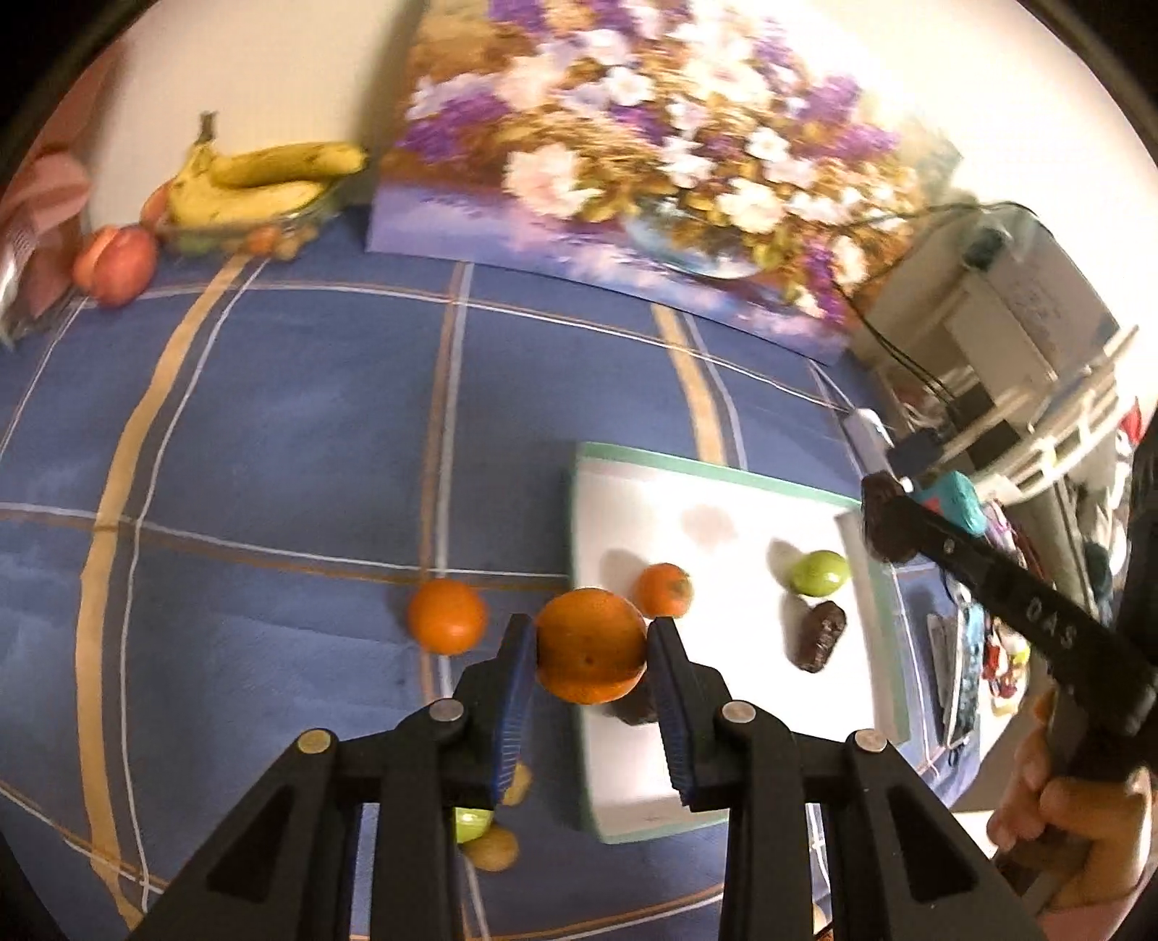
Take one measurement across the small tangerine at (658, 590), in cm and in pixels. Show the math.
Physical size: about 3.5 cm
Endpoints: (632, 590), (693, 590)
Apparent size = 693 - 632 = 61 px
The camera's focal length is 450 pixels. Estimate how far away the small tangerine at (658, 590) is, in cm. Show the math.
Distance = focal length * physical size / apparent size = 450 * 3.5 / 61 = 25.8 cm
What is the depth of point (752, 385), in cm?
41.5
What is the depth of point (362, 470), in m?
0.235
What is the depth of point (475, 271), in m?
0.350
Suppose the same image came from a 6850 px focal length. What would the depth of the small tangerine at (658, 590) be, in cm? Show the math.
Distance = focal length * physical size / apparent size = 6850 * 3.5 / 61 = 393.0 cm
